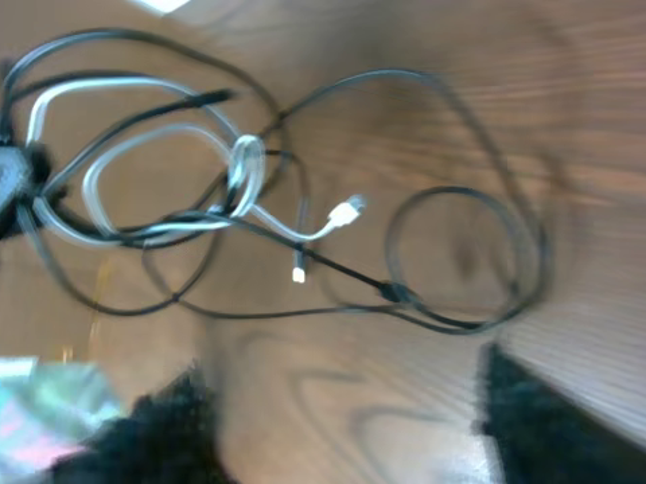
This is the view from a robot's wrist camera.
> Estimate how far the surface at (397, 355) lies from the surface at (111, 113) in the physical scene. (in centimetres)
The distance is about 86.5 centimetres.
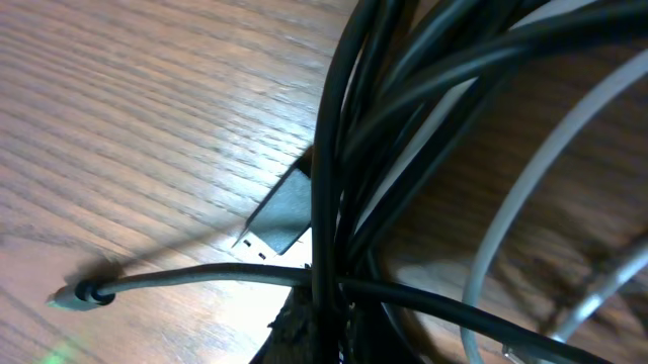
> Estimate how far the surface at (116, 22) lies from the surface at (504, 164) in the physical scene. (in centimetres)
The distance is about 11.0 centimetres.
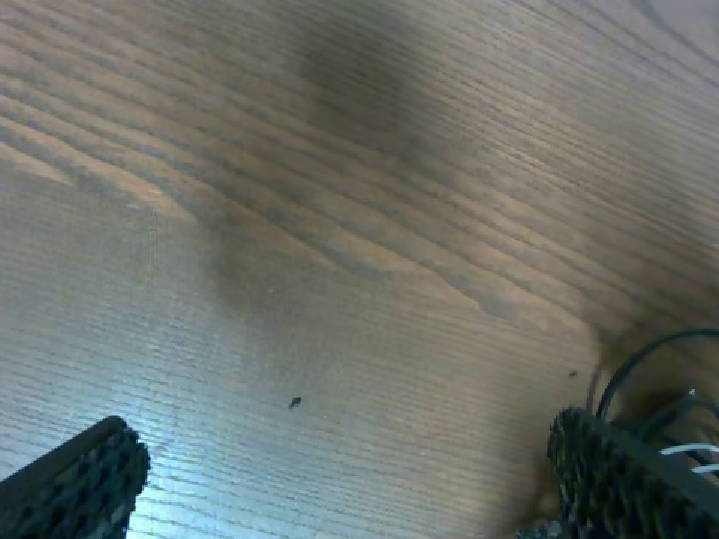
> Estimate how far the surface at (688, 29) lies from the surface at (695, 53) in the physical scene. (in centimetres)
The distance is about 1.7 centimetres.
